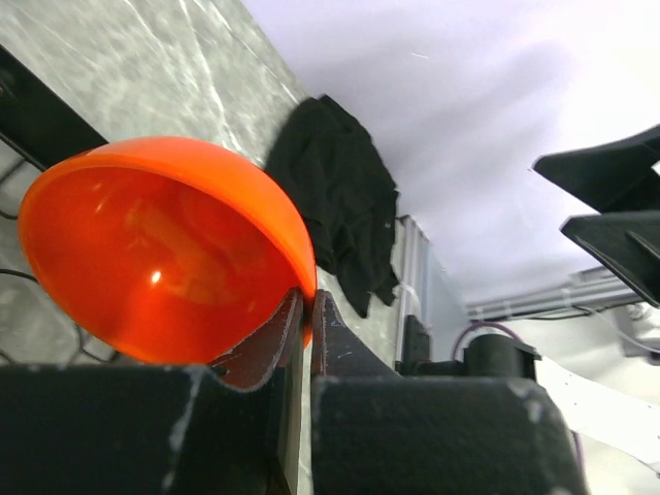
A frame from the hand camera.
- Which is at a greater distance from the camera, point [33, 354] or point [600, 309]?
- Point [600, 309].
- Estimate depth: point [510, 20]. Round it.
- 18 in.
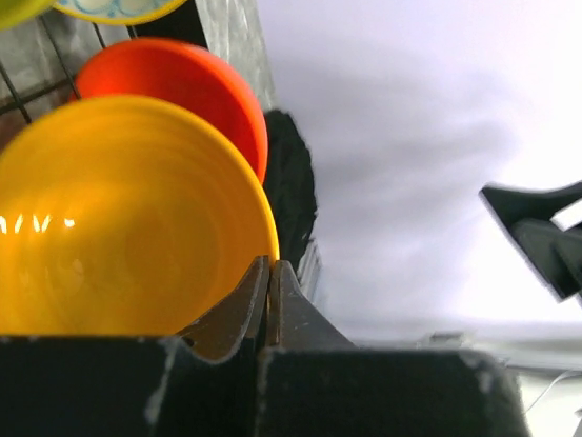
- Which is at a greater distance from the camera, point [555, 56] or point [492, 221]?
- Point [492, 221].
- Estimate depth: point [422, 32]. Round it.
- 22 in.
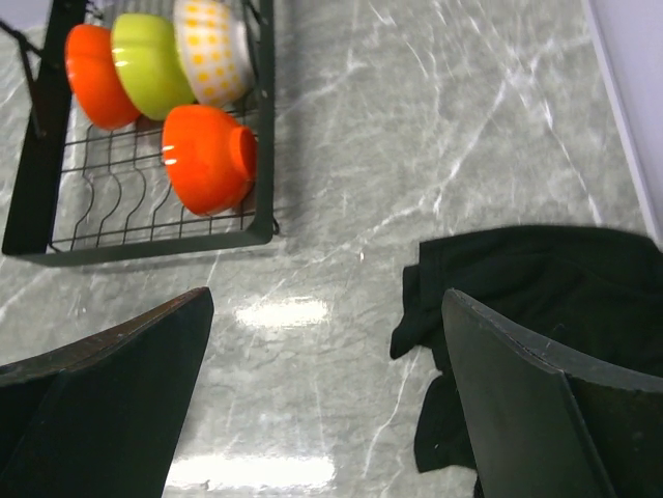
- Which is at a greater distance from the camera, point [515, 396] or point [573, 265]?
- Point [573, 265].
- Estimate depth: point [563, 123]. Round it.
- 16 in.
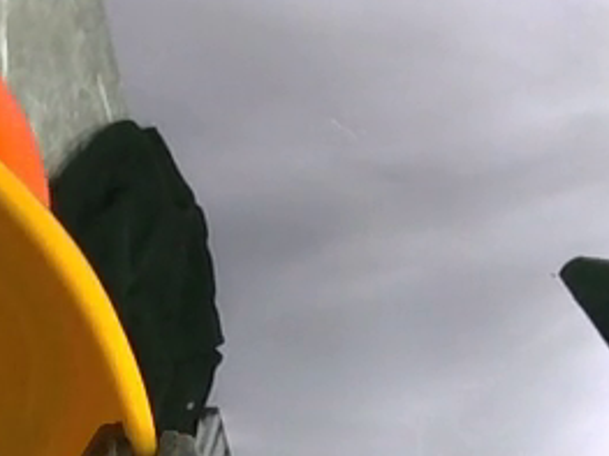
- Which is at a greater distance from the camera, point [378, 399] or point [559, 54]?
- Point [378, 399].
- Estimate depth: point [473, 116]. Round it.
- 25 in.
